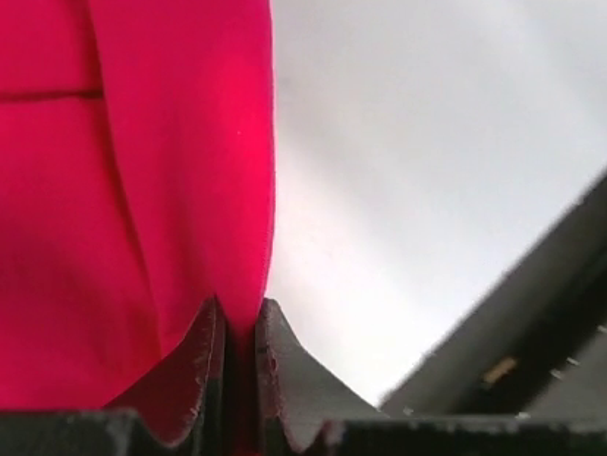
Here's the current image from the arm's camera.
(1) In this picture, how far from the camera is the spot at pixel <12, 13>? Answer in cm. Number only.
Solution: 14.8
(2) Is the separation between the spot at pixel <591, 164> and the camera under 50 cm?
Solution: Yes.
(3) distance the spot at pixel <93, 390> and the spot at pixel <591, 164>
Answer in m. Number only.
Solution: 0.183
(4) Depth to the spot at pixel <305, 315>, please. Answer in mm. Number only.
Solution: 186
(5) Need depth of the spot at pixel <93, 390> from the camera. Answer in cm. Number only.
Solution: 15.6
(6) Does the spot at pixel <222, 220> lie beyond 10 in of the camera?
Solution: No.
